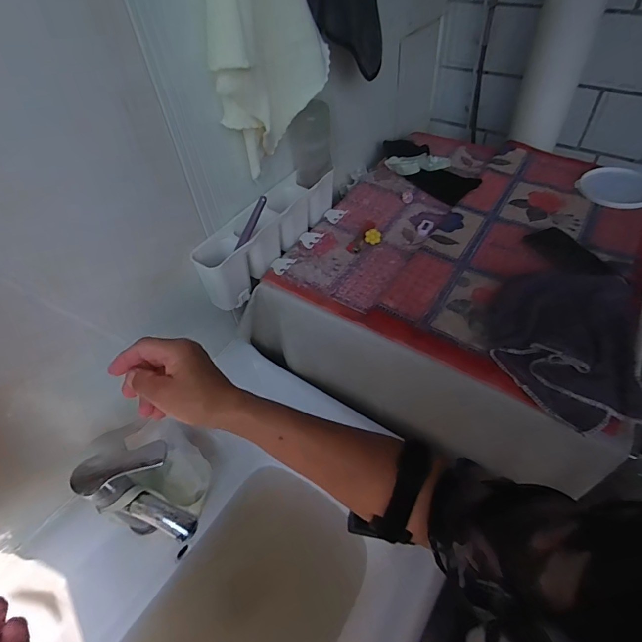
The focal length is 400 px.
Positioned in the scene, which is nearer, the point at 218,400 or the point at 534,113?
the point at 218,400

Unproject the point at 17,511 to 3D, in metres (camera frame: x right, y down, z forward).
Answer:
(-0.394, 0.244, 0.543)

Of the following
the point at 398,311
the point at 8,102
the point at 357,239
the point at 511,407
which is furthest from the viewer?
the point at 357,239

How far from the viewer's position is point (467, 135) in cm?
109.7

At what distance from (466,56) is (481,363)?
0.92 meters

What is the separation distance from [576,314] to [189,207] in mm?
538

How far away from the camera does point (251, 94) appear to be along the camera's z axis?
18.61 inches

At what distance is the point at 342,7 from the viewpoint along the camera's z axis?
1.767ft

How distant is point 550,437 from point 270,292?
1.400 ft

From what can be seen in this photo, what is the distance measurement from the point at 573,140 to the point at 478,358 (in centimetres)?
84.0

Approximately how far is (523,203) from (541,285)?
273mm

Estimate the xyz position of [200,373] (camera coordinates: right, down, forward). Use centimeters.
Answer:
(-10.8, 4.6, 36.1)

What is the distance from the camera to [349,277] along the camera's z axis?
632 mm

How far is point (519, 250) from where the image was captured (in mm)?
627

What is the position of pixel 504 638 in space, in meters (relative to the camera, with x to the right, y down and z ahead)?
(0.117, 0.201, 0.261)

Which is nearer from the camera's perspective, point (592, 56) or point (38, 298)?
point (38, 298)

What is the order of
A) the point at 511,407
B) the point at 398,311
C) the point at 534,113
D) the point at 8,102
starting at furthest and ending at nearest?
the point at 534,113
the point at 398,311
the point at 511,407
the point at 8,102

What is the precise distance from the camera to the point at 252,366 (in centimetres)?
72.7

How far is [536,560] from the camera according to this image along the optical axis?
0.805ft

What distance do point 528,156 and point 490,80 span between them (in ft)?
0.94

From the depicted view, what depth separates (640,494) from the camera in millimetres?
709

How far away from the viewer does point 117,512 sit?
1.721 feet

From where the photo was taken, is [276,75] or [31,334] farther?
[276,75]
